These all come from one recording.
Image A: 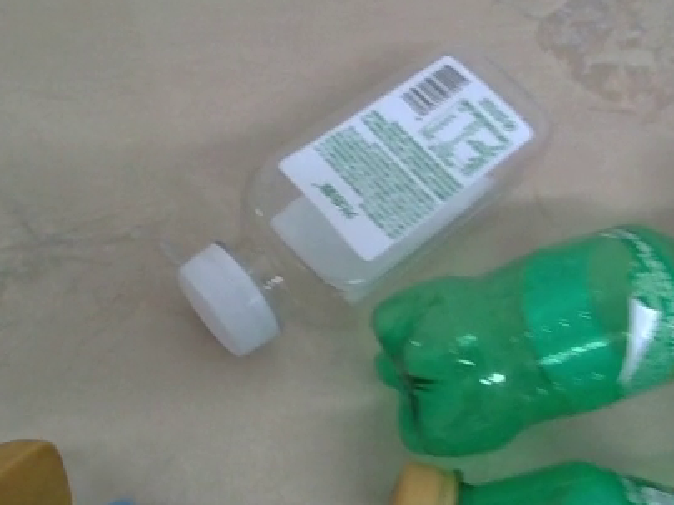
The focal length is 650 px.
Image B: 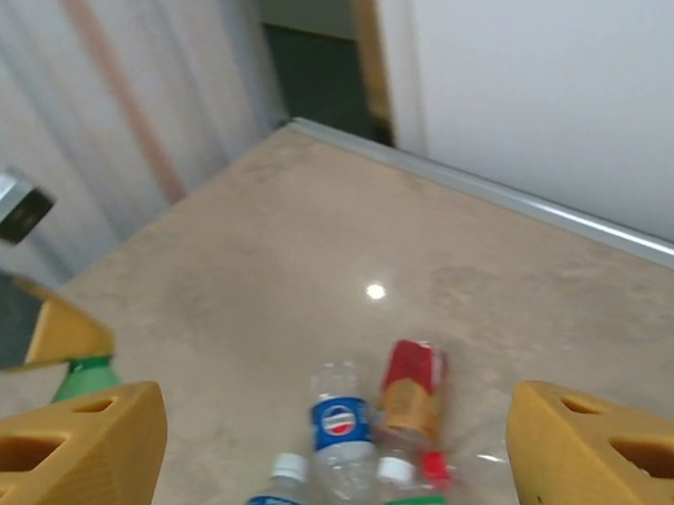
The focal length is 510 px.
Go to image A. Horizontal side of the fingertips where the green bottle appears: right
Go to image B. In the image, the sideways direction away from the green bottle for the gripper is right.
